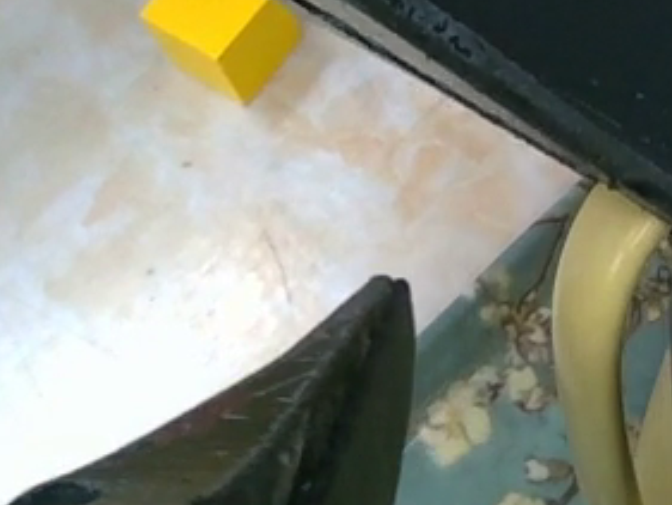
Prompt: What's the z-distance of the point at 510,142 from the camera? Use millimetres. Reply in plain English.
Response: Looking through the camera, the point at 510,142 is about 258mm away.

Prompt: Now determine: the point at 309,44 or the point at 491,357, which is farther from the camera? Reply in plain English.
Response: Of the point at 309,44 and the point at 491,357, the one with the larger depth is the point at 309,44.

Prompt: How far away from the viewer does the point at 1,173 sit? Use millimetres. Reply in plain English.
Response: Seen from the camera, the point at 1,173 lies at a depth of 285mm.

Prompt: Need depth of the point at 304,247 from the camera. Use millimetres. Reply in plain English.
Response: Looking through the camera, the point at 304,247 is about 260mm away.

Prompt: What depth would a depth sensor at the camera report for the point at 417,211? Use millimetres. Reply in plain English.
Response: The range from the camera to the point at 417,211 is 258mm.

Prompt: How far does the point at 288,168 lie from the point of view of this shot? Use millimetres. Reply in plain English.
Response: The z-distance from the camera to the point at 288,168 is 269mm.

